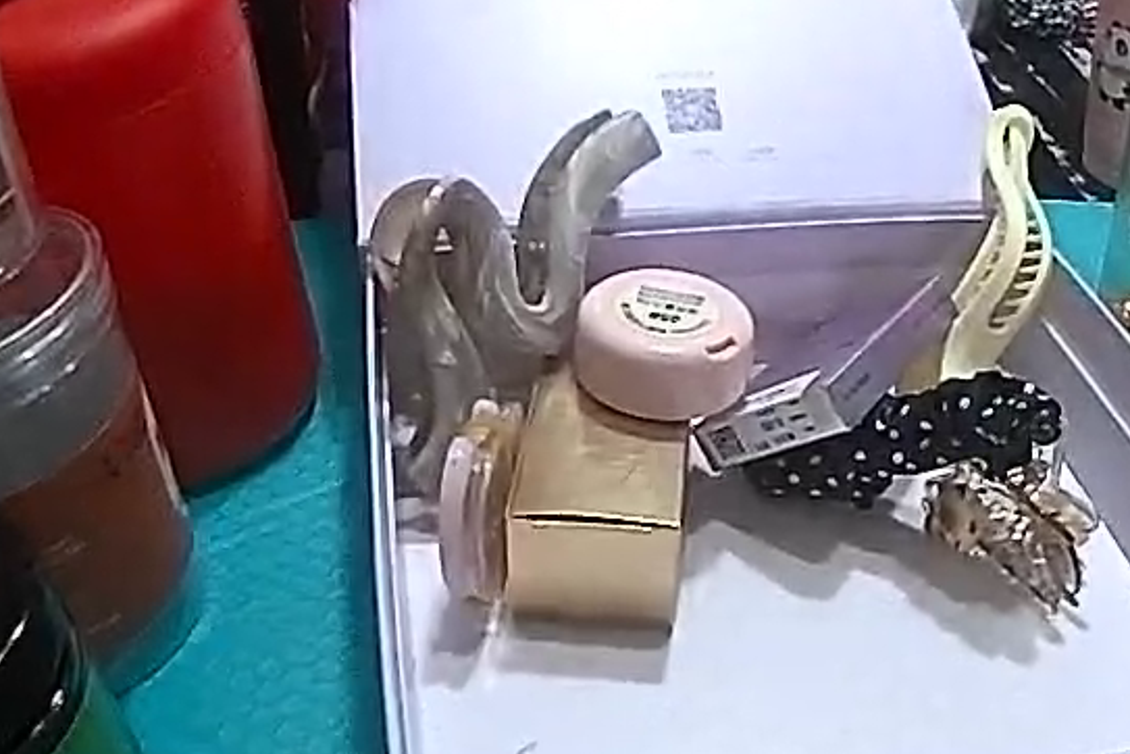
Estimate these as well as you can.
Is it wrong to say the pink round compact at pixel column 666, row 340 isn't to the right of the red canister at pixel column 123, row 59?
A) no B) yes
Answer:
B)
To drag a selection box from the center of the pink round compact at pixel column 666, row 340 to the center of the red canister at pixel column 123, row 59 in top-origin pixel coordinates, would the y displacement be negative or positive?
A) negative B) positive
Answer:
A)
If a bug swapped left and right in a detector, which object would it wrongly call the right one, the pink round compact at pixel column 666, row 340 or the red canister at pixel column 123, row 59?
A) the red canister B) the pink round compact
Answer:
A)
